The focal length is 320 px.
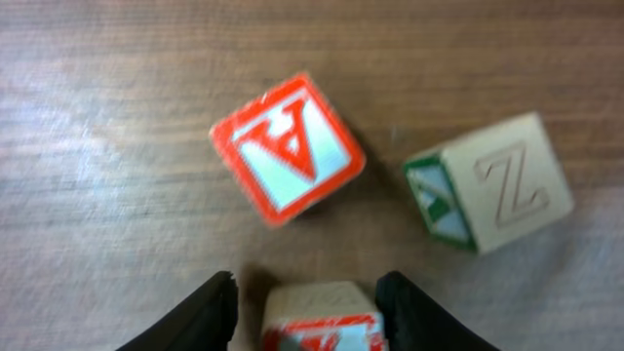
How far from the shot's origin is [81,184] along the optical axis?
103 mm

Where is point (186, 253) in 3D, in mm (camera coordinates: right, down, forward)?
(-42, 25, 104)

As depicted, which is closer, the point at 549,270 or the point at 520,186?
the point at 520,186

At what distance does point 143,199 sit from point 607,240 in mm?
167

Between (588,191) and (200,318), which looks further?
(588,191)

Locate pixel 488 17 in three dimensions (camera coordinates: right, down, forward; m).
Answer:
(0.067, -0.060, 0.119)

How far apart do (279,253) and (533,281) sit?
0.304ft

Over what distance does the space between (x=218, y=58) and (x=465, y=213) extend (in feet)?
0.303

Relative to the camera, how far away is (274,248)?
10.7 centimetres

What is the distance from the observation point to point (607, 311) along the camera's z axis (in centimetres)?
11.5

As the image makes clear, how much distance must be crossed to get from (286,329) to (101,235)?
69 mm

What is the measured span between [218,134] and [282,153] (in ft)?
0.053

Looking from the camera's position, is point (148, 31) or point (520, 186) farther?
point (148, 31)

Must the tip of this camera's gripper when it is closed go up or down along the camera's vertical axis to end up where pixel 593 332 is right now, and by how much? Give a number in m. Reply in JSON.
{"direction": "down", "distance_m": 0.023}

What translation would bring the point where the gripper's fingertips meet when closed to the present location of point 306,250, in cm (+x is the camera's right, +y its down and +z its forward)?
(-0.1, -0.9, 1.2)

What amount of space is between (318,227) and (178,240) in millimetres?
46

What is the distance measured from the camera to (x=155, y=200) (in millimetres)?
104

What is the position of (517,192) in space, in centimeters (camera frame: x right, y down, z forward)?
(5.4, 0.4, 8.3)

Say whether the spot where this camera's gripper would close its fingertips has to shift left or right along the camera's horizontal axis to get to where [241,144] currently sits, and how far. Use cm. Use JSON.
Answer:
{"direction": "left", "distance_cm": 1.7}

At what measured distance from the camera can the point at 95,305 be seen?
101 mm

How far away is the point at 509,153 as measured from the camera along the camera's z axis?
84 mm

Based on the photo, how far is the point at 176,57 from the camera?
108 millimetres

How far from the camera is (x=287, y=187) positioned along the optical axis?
7.9 centimetres

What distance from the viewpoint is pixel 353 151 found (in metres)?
0.080

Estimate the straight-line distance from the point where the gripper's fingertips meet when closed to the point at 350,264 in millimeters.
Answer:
19
